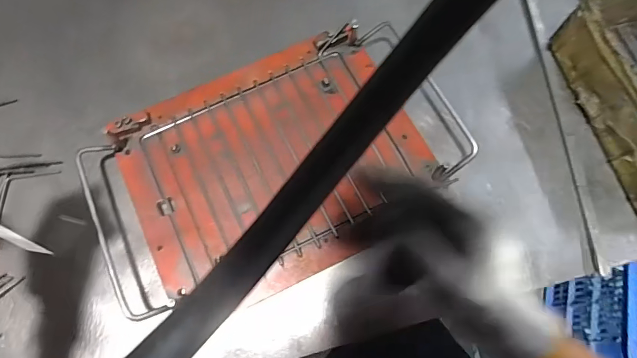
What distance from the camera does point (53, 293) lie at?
38.7 centimetres

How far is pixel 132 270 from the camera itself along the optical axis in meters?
0.396

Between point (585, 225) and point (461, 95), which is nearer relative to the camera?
point (585, 225)

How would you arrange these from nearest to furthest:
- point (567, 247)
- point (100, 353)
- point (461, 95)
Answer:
point (100, 353) < point (567, 247) < point (461, 95)

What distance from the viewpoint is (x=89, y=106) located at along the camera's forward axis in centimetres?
45.7

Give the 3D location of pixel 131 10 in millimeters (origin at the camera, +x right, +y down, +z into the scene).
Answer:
(-243, -218, 507)

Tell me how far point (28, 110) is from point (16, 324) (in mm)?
237

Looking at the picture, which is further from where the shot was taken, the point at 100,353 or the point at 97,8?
the point at 97,8

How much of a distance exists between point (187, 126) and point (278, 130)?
101 mm

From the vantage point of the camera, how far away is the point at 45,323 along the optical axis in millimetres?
374

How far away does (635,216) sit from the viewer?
1.406 ft

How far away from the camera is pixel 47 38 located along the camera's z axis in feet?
1.573

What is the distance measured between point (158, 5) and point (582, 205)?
21.37 inches

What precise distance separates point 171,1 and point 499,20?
0.409 metres

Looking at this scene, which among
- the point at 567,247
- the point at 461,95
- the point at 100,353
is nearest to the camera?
the point at 100,353

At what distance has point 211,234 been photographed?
0.396 m

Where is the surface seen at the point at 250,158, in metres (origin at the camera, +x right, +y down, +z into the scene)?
(-0.073, -0.022, 0.427)

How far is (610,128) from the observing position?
43.9 centimetres

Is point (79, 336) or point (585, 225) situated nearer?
point (79, 336)

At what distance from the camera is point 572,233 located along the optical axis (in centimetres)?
42.5

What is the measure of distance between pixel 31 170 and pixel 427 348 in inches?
19.37

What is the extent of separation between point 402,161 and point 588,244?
0.197 m

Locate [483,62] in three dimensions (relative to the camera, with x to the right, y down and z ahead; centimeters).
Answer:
(19.2, -13.7, 48.8)
